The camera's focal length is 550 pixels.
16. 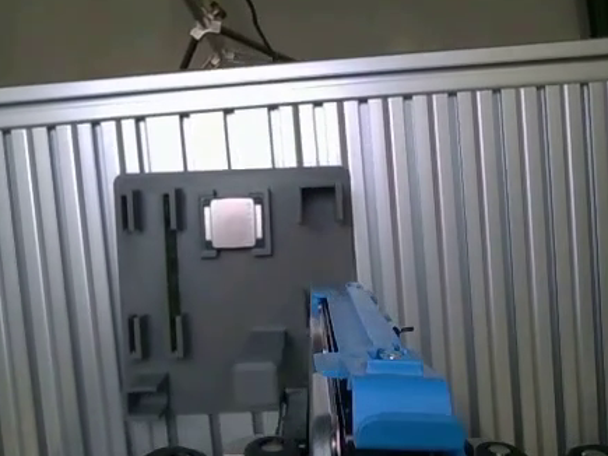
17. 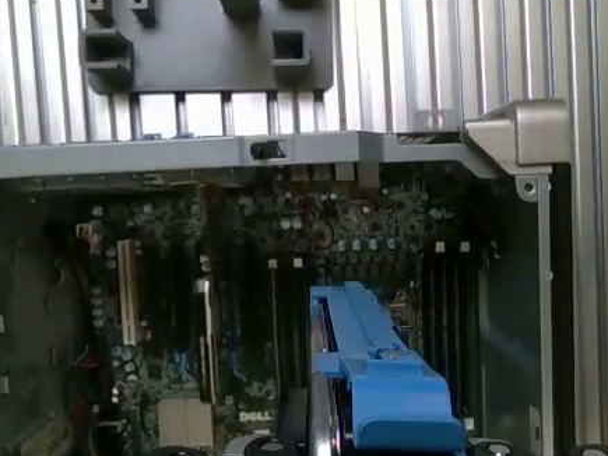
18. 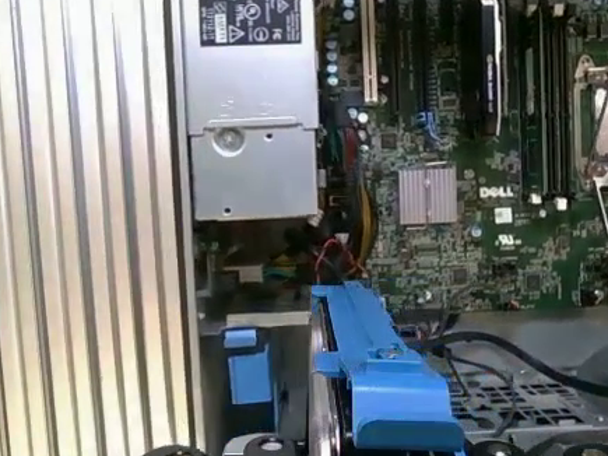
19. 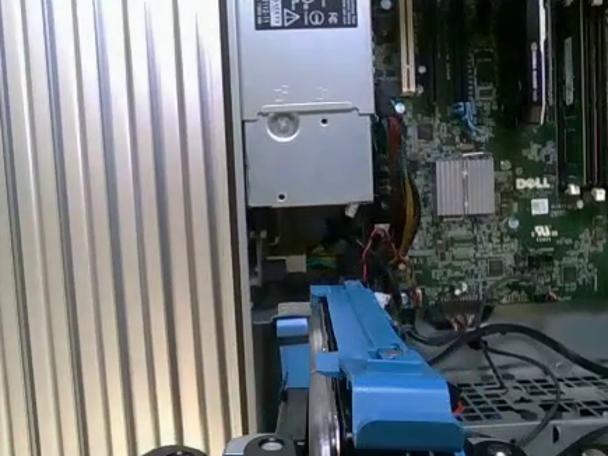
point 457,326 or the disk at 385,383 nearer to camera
the disk at 385,383
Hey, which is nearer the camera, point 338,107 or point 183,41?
point 338,107
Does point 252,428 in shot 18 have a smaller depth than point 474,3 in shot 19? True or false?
true
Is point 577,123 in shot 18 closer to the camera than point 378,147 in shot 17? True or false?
false
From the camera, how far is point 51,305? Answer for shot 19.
roughly 449 mm
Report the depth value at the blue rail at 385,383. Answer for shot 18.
roughly 96 mm
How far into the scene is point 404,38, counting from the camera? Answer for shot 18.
roughly 418 mm
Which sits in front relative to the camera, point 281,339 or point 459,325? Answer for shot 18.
point 281,339
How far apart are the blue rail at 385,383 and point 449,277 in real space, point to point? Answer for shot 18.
roughly 346 mm
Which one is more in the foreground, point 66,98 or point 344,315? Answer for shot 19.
point 344,315
